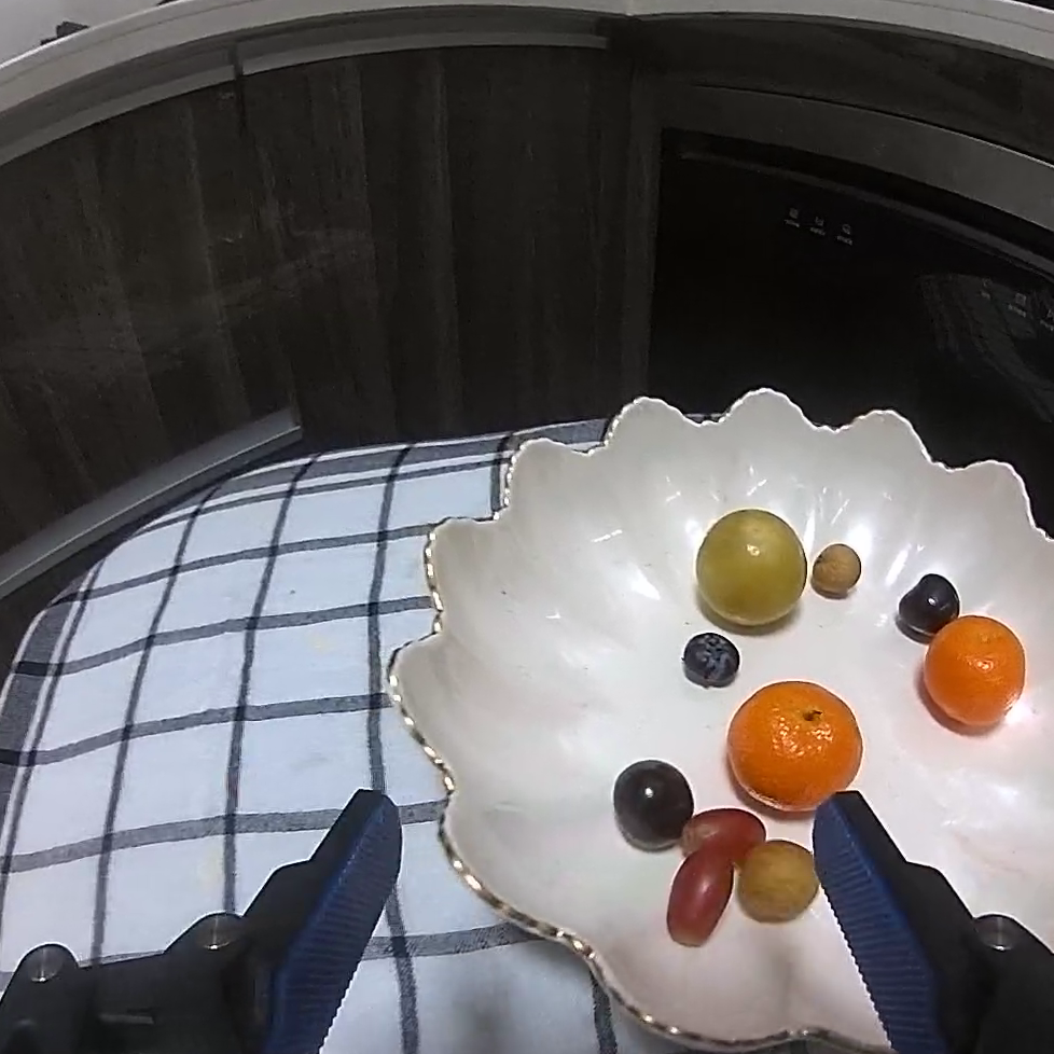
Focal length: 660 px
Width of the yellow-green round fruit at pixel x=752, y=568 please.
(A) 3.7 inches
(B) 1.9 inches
B
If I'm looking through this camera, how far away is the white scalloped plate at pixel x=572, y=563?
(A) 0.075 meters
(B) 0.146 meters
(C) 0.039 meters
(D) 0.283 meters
D
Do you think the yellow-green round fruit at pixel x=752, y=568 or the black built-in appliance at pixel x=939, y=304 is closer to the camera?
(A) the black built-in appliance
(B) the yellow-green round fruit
B
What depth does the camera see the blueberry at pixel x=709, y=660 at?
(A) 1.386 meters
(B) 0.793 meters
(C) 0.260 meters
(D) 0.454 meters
C
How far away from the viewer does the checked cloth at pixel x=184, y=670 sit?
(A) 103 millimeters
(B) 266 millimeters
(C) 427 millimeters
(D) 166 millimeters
B
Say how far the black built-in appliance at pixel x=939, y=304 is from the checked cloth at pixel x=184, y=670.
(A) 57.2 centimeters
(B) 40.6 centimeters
A
